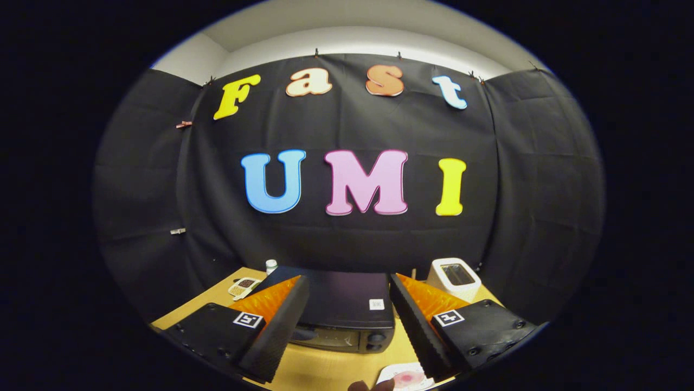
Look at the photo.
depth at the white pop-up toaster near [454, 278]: 17.4 inches
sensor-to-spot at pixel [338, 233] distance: 31.4 inches
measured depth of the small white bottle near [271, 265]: 21.1 inches
